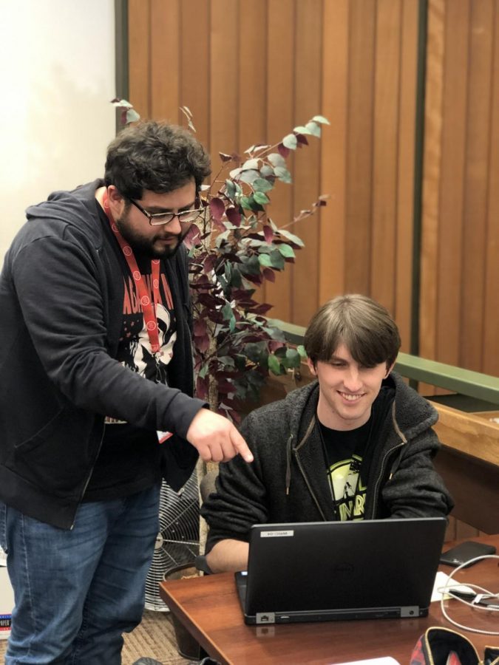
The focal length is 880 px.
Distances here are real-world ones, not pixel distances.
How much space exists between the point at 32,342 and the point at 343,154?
3170 millimetres

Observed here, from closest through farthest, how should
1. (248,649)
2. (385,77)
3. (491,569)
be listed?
(248,649), (491,569), (385,77)

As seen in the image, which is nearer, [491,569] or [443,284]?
[491,569]

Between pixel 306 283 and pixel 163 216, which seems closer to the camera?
pixel 163 216

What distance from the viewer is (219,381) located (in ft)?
9.61

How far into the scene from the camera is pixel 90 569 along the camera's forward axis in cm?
184

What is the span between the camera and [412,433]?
1.87 metres

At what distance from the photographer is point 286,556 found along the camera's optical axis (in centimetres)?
140

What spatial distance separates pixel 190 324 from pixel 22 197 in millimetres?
2182

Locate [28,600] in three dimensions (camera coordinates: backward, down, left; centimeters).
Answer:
(-180, 55, 45)

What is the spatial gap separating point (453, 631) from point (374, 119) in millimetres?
3711

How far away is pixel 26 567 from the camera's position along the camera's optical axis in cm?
177

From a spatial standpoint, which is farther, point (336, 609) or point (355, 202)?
point (355, 202)

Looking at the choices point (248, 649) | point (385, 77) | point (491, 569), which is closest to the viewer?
point (248, 649)

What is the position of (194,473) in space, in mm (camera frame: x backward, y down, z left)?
(-3119, 498, 193)

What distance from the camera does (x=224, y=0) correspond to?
13.9 feet

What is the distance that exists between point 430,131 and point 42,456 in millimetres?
3539

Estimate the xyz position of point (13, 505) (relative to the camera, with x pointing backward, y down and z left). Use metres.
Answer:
(-1.74, 0.34, 0.47)

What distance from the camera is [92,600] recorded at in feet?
6.51

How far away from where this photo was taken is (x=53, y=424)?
5.64 ft

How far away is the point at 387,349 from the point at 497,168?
11.1 feet

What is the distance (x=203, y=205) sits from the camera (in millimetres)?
2740

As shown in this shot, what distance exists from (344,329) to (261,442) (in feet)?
1.01
